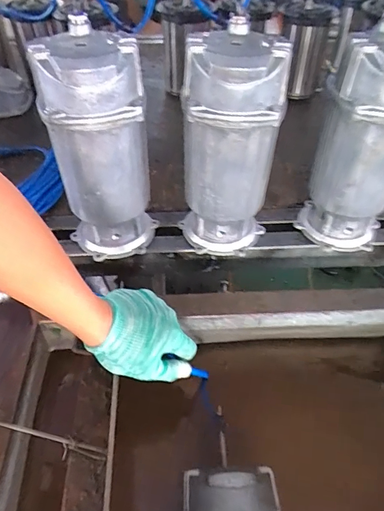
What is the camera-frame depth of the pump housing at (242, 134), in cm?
55.2
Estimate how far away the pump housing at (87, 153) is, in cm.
54.6
